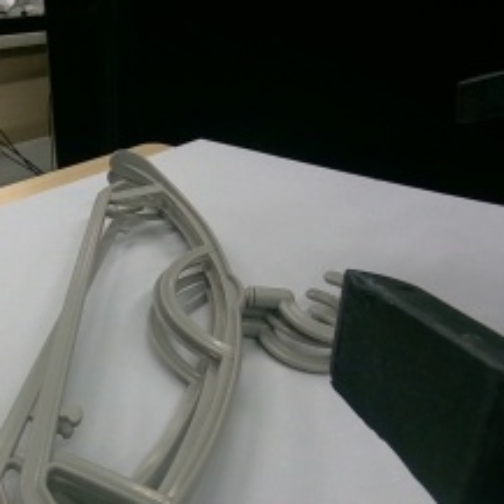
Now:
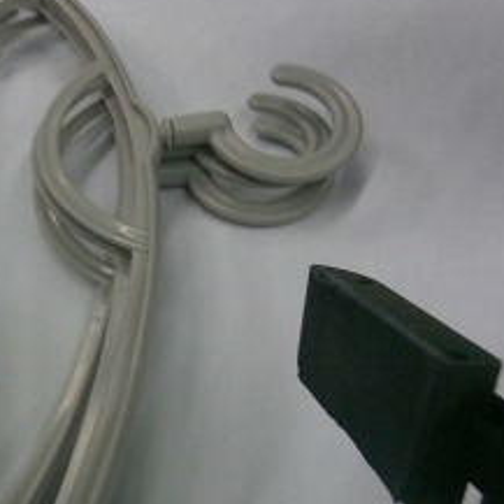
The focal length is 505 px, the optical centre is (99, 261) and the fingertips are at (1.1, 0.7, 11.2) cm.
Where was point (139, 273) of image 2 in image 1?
[226, 371]
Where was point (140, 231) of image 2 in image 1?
[228, 346]
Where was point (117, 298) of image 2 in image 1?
[206, 387]
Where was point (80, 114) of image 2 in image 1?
[187, 277]
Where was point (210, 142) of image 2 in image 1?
[279, 308]
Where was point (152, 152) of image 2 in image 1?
[239, 303]
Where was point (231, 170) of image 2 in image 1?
[291, 329]
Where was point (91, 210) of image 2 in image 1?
[194, 327]
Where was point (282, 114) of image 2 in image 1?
[329, 305]
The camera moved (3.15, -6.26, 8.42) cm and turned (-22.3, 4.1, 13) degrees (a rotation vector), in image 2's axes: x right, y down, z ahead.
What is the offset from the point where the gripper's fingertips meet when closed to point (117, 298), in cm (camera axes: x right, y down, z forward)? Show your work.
Match in image 1: (206, 387)
Lens distortion: small
Without the rotation = (206, 387) rotated by (22.3, -4.1, -13) degrees = (170, 166)
Disparity in y = 166 − 298 = -132 px
Pixels from centre = 166 − 261 = -95 px
Depth = (focal length × move down − pixels from centre × move ahead) / disparity = (505 × (-6.26) − (-95) × 8.42) / (-132) = (-3161.3 − (-799.9)) / (-132) = -2361.4 / (-132) = 17.9 cm
Right of the camera = (x − centre x) × depth / focal length = (117 − 99) × 17.9 / 505 = 0.6 cm
Down from the camera = (y − centre y) × depth / focal length = (298 − 261) × 17.9 / 505 = 1.3 cm
Offset = (right, down, depth) − fingertips = (0.6, 1.3, 17.9) − (1.1, 0.7, 11.2) = (-0.5, 0.6, 6.7) cm
Between the fingers? no
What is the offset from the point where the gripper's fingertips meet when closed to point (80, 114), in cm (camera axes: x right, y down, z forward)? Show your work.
Match in image 1: (187, 277)
Lens distortion: small
Without the rotation = (187, 277) rotated by (22.3, -4.1, -13) degrees = (133, 57)
Disparity in y = 57 − 114 = -57 px
Pixels from centre = 57 − 261 = -204 px
Depth = (focal length × move down − pixels from centre × move ahead) / disparity = (505 × (-6.26) − (-204) × 8.42) / (-57) = (-3161.3 − (-1717.68)) / (-57) = -1443.62 / (-57) = 25.3 cm
Right of the camera = (x − centre x) × depth / focal length = (80 − 99) × 25.3 / 505 = -1.0 cm
Down from the camera = (y − centre y) × depth / focal length = (114 − 261) × 25.3 / 505 = -7.4 cm
Offset = (right, down, depth) − fingertips = (-1.0, -7.4, 25.3) − (1.1, 0.7, 11.2) = (-2.1, -8.1, 14.1) cm
Between the fingers? no
